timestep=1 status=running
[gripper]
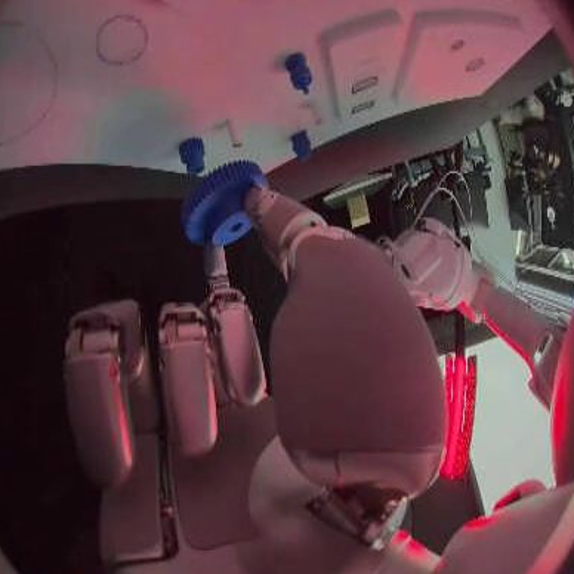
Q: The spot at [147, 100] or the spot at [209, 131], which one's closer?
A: The spot at [147, 100].
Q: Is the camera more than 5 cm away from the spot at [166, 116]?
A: Yep.
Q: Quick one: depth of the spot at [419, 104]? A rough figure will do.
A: About 18 cm.
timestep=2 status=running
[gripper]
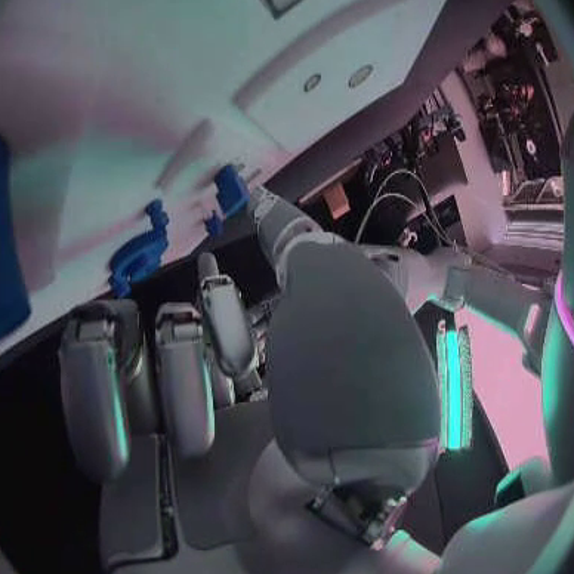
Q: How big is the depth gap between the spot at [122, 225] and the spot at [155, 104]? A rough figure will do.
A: About 5 cm.
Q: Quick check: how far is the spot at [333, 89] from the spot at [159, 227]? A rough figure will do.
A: About 15 cm.
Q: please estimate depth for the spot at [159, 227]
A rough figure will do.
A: About 12 cm.
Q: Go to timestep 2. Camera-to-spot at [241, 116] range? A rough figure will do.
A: About 10 cm.
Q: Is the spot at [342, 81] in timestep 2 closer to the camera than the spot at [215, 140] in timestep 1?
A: Yep.
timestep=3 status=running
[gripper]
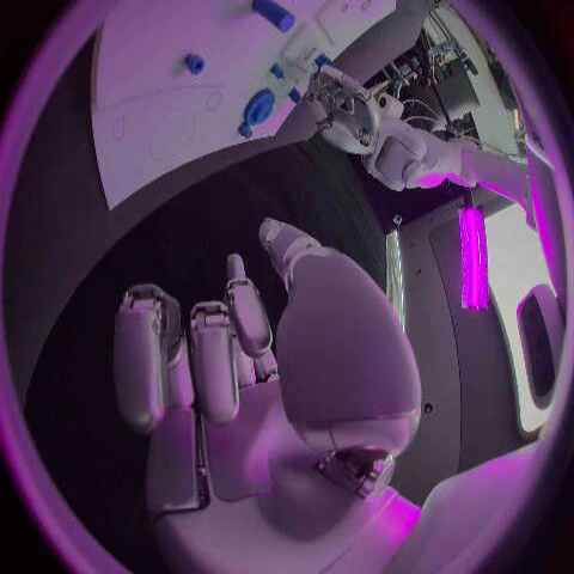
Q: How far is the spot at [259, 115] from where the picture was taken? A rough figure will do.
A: About 21 cm.
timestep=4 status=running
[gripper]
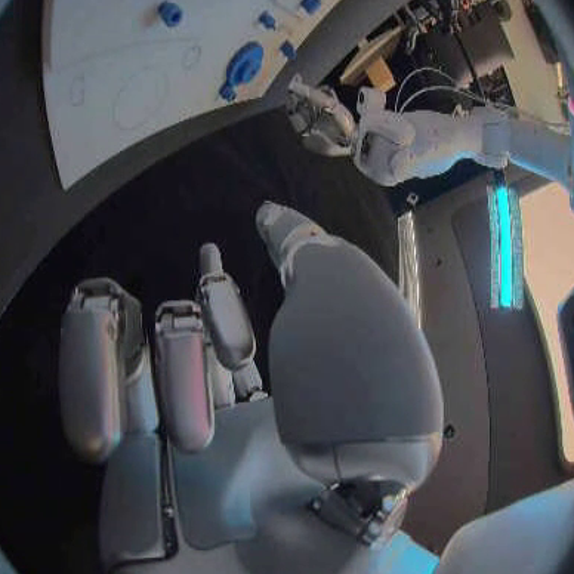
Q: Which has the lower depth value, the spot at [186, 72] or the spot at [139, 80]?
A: The spot at [139, 80].
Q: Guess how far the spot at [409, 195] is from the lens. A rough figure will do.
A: About 228 cm.
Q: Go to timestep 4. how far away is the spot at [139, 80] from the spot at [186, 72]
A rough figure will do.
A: About 6 cm.
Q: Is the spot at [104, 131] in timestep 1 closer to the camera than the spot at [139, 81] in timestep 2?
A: Nope.
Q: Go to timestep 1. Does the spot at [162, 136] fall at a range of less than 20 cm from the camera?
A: Yep.
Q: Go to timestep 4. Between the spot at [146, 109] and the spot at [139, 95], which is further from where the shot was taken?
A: The spot at [146, 109].
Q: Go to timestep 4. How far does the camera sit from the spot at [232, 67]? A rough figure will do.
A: About 19 cm.
